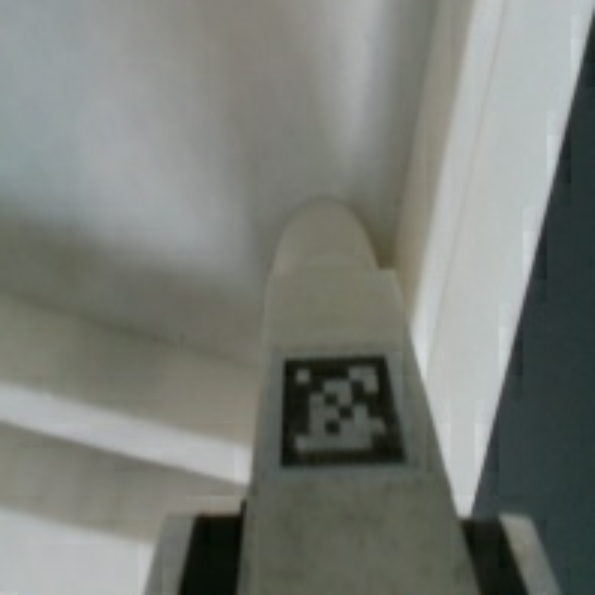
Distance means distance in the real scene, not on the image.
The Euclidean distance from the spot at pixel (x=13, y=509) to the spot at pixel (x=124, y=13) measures 81 mm.
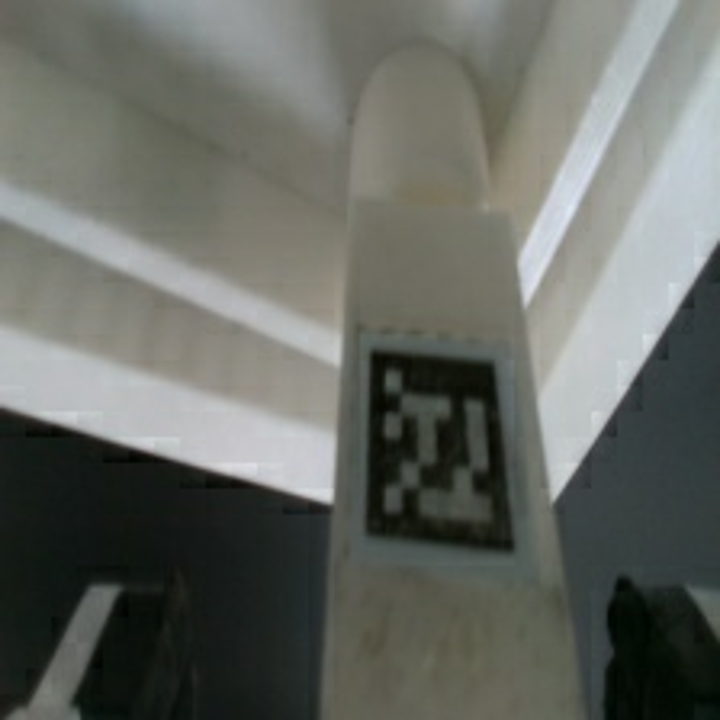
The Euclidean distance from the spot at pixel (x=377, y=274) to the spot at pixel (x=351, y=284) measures 5 mm.
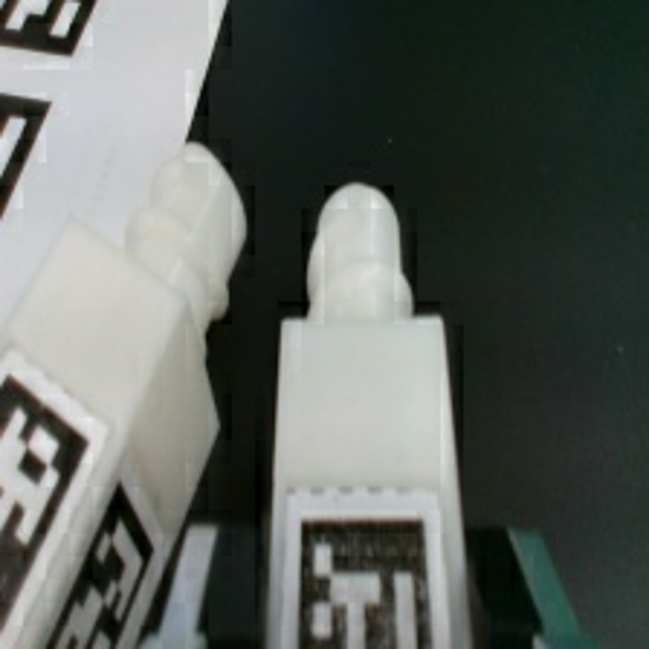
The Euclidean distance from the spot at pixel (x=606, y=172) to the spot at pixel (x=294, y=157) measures 97 mm.
